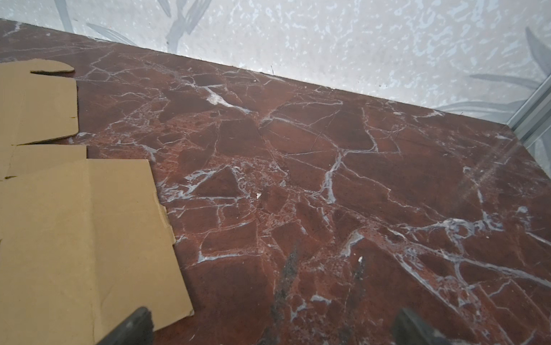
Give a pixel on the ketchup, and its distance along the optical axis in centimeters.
no ketchup in view
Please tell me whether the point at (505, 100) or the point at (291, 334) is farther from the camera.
the point at (505, 100)
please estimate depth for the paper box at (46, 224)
18.1 cm
